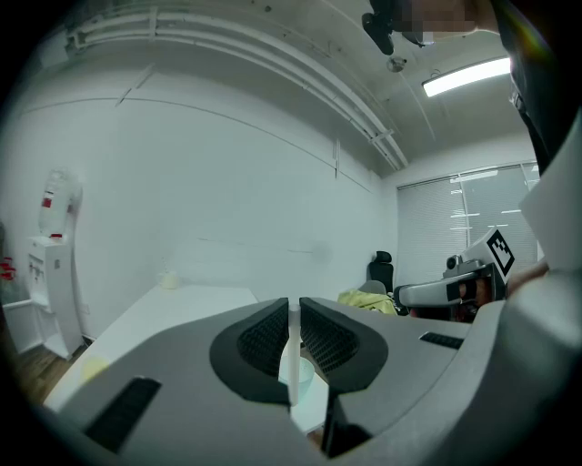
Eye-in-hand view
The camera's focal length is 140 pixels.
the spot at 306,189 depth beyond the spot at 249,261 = 0.30 m
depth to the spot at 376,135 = 1.47 m
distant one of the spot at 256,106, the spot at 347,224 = the spot at 347,224
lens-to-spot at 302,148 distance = 1.32 m
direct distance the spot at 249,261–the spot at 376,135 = 2.20 m
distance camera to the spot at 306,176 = 1.32 m
